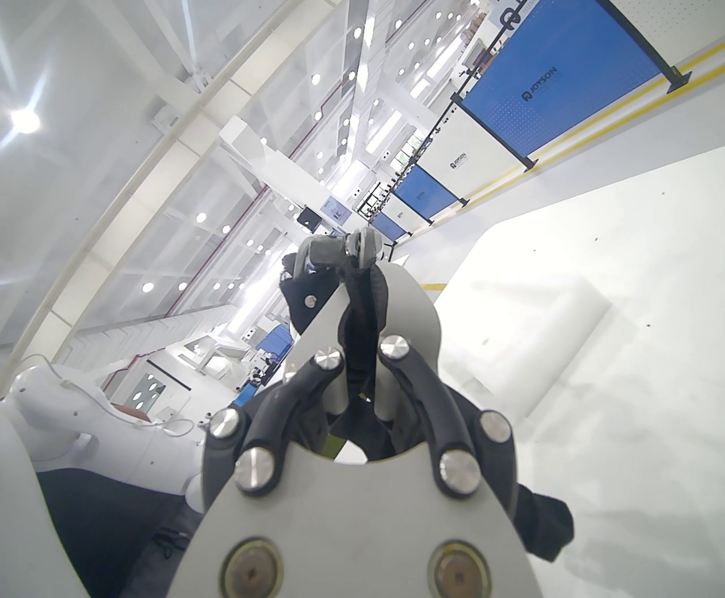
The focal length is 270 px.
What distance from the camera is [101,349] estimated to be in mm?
4505

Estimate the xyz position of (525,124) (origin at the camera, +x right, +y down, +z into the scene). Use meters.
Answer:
(1.624, -1.633, 2.612)

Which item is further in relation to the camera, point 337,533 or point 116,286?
point 116,286

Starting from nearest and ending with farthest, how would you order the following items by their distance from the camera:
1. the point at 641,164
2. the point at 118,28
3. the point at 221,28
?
1. the point at 641,164
2. the point at 118,28
3. the point at 221,28

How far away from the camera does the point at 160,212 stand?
12.232 feet

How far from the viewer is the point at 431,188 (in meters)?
4.23

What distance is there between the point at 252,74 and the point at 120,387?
20.678ft

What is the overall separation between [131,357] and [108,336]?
0.97 meters

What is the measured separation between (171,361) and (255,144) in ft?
15.34

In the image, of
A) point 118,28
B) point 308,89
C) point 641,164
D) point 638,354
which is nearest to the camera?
point 638,354

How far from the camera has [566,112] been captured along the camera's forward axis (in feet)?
7.46

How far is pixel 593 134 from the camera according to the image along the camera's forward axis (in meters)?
2.17

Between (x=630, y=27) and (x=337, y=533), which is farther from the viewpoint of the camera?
(x=630, y=27)

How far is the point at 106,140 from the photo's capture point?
3166 mm

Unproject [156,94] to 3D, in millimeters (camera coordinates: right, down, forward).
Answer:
(-2742, -2569, 3358)

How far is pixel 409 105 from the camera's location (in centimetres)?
627.5

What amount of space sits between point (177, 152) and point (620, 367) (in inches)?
193.01

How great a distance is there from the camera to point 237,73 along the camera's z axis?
3.82 meters

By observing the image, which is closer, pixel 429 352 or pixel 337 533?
pixel 337 533

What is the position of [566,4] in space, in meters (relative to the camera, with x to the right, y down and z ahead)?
(1.387, -1.927, 1.624)

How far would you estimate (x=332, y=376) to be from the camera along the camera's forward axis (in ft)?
0.27

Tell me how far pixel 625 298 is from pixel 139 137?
5112 mm

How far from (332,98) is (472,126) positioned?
14.384 feet
